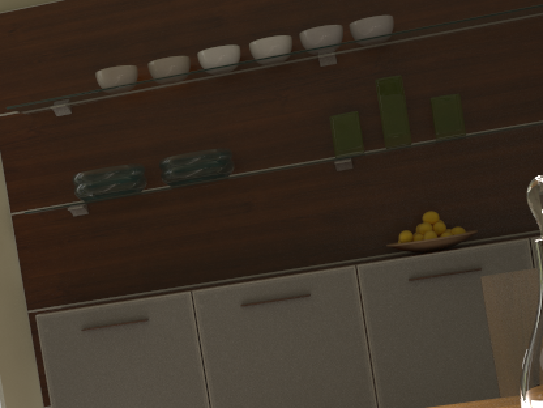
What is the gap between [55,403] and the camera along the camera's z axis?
171 inches

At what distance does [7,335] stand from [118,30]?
133 centimetres

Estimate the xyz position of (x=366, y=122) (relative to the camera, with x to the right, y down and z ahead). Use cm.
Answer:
(36, -31, 457)

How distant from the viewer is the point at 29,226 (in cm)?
471

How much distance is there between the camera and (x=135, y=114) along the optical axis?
4.67m

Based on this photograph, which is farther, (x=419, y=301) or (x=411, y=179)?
(x=411, y=179)

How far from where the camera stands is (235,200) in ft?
15.2

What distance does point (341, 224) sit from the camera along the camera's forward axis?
4.57 metres

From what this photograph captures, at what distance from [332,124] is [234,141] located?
45 cm

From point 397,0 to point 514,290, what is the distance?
201cm

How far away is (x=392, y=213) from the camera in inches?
179

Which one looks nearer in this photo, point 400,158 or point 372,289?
point 372,289

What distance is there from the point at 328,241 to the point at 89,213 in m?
0.97

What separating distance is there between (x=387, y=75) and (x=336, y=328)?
3.36 feet

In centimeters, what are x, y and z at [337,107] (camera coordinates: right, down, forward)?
(25, -37, 458)

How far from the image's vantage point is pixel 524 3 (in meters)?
4.51

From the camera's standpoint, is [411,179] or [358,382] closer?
[358,382]

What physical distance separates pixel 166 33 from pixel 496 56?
1281mm

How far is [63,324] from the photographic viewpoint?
171 inches

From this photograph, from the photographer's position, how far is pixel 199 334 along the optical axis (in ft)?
14.1

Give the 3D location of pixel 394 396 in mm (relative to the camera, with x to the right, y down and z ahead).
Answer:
(450, 702, 4207)
